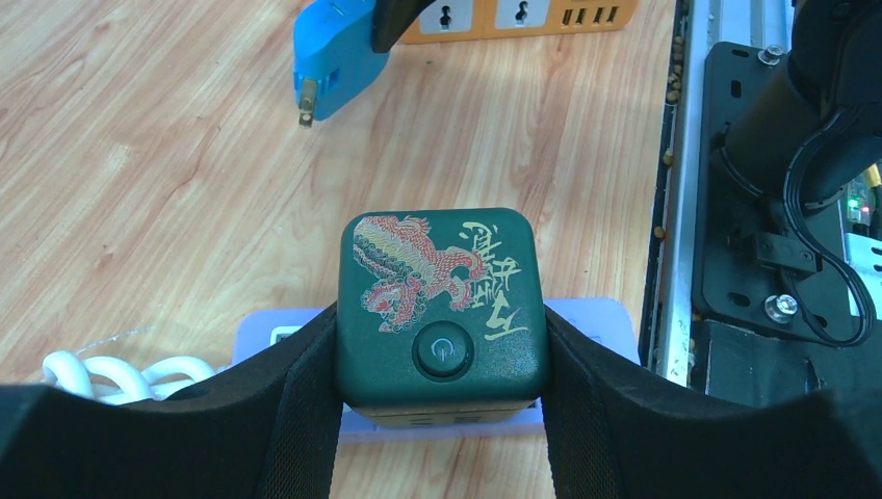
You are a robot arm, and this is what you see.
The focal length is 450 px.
Q: Which way does the dark green cube plug slide in the picture if it's pulled toward the purple power strip, right or left?
A: right
Q: If this image were spun half a turn, would the gripper appear right of the purple power strip?
A: yes
Q: Using a camera frame where z increases straight out from the lens, is the z value of the purple power strip larger than that of the dark green cube plug?
A: yes
